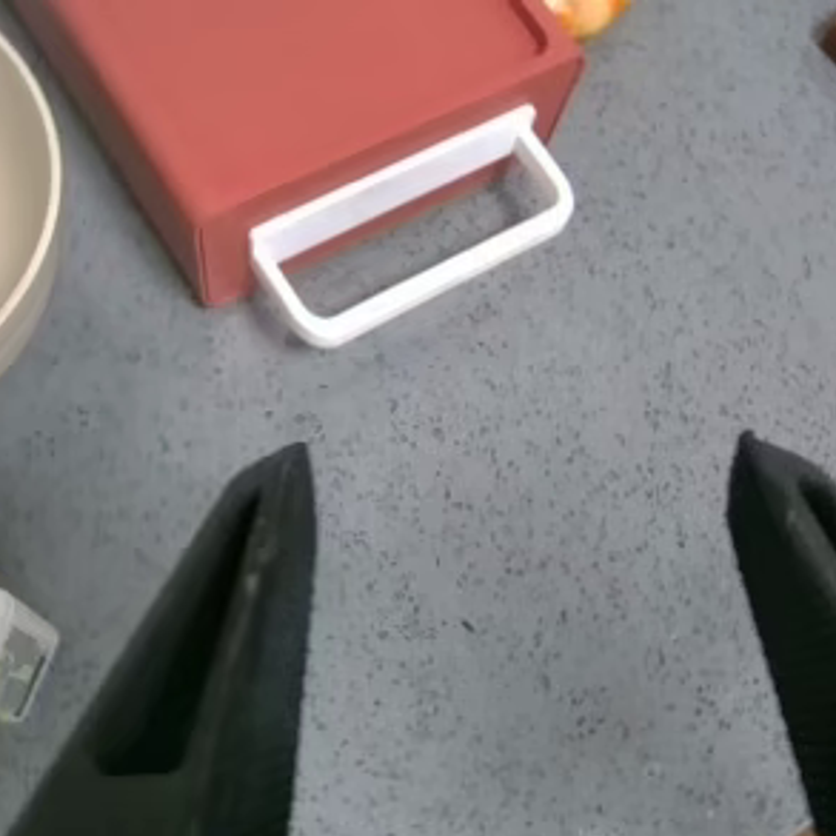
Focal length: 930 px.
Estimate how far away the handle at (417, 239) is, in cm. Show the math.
True size ≈ 5.9 cm
Edges: (383, 169), (443, 292)
Apparent size = √((443 - 383)² + (292 - 169)²) = 137 px
Distance = focal length × true size / apparent size = 930 × 5.9 / 137 = 40.1 cm
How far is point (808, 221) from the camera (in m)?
0.51
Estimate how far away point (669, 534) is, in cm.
44.3
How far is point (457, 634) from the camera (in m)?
0.41
